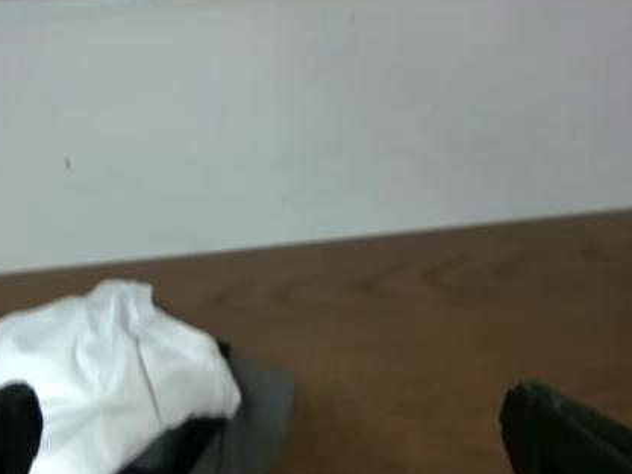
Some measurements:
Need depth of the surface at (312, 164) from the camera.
0.662 m
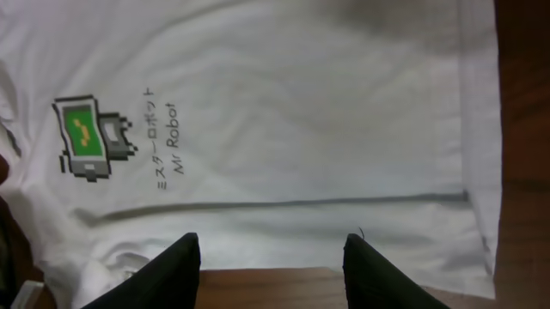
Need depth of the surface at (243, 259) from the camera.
0.300 m
